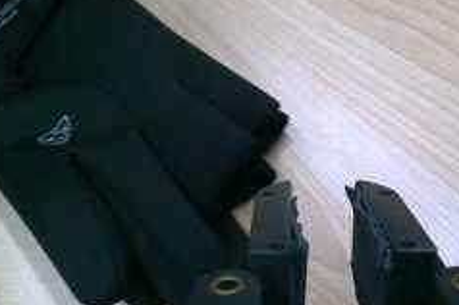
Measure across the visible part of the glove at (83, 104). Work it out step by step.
Actual size ~ 10.4 cm
Edges: (12, 204), (148, 14)
Size in the image = sqrt((148 - 12)**2 + (204 - 14)**2) = 234 px
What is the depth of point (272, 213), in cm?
9.0
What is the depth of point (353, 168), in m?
0.180
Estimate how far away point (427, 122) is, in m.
0.188
